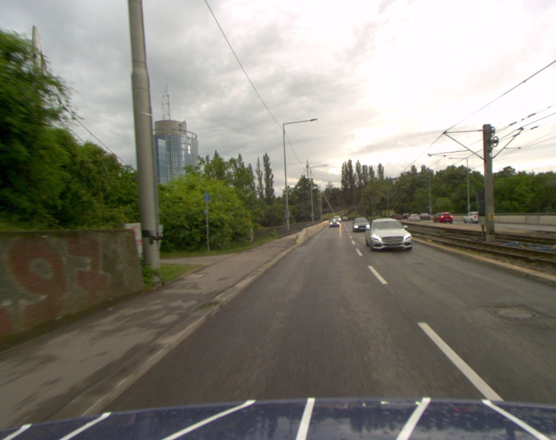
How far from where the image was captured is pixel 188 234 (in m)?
16.1

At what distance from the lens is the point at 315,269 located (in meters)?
11.0

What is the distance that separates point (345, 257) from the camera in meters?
13.6

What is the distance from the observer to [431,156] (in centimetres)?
1859

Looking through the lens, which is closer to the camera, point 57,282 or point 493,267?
point 57,282

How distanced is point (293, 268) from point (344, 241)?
11694 mm

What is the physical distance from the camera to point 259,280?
9.71 meters

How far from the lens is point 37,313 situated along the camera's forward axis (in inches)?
197

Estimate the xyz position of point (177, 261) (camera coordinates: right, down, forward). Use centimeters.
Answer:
(-413, 175, 1494)

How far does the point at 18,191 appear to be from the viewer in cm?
751

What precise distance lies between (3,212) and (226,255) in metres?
9.27

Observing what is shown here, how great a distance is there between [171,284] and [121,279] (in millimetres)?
1764

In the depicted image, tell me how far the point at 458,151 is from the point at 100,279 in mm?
18423

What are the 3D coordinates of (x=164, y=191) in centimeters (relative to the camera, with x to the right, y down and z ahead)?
(-609, -153, 1954)

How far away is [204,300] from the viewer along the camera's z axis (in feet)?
24.2

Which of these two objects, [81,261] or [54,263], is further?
[81,261]

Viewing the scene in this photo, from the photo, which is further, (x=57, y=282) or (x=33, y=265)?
(x=57, y=282)

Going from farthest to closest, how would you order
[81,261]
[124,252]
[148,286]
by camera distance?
[148,286]
[124,252]
[81,261]

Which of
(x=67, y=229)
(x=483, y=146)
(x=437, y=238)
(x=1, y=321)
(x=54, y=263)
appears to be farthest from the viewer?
(x=437, y=238)

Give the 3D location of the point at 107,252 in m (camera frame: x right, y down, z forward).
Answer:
(-3.14, 0.60, 6.74)

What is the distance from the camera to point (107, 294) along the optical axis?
6503 mm

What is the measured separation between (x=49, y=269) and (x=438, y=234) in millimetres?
25022

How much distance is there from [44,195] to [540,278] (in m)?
11.5
